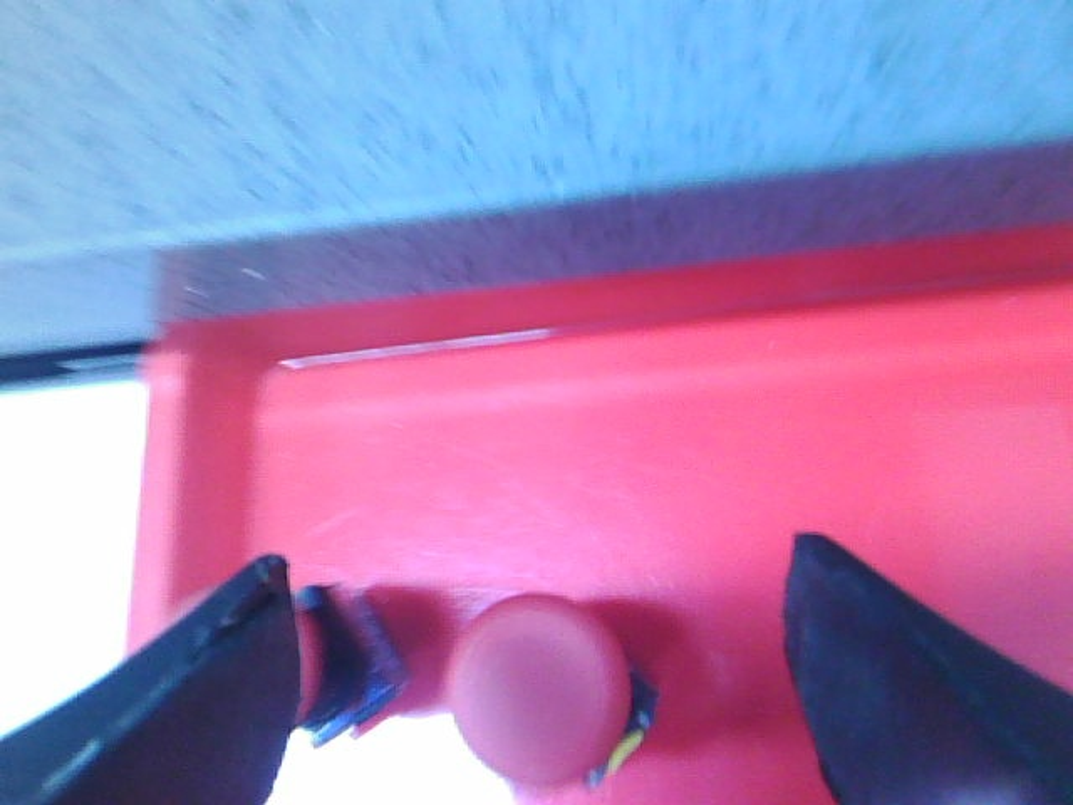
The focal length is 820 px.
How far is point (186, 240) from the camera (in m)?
0.188
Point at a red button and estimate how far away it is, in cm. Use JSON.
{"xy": [539, 678], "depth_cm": 16.4}
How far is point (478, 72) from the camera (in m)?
0.188
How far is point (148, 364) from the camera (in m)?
0.255
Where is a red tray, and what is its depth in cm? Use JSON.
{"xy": [616, 443], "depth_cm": 25.3}
